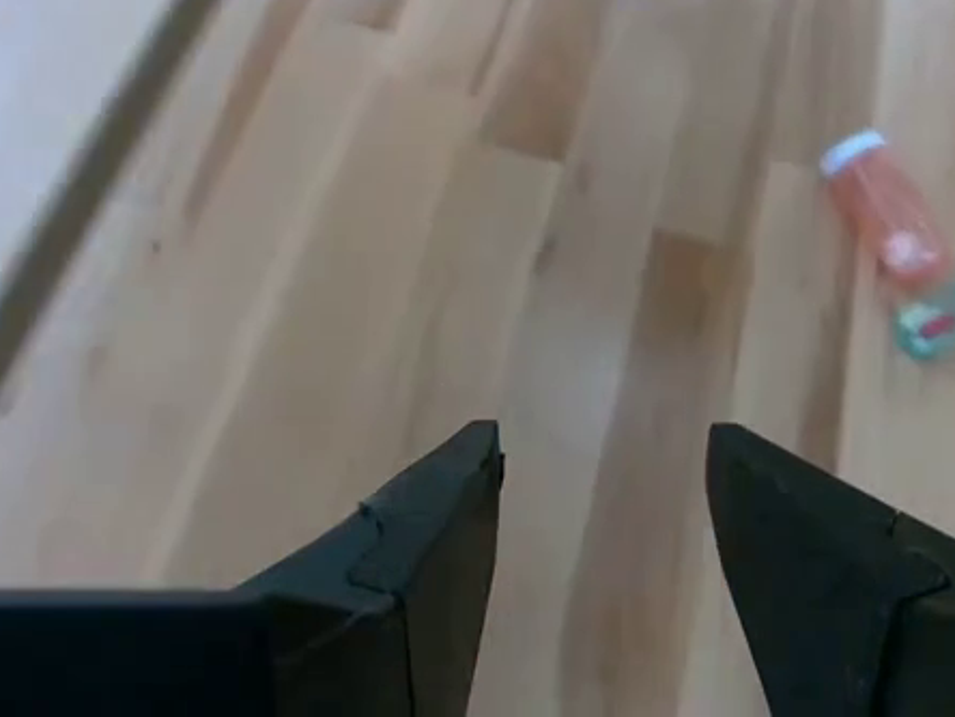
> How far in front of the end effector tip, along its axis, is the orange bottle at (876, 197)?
19.2 cm.
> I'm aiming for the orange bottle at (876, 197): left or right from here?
Right.
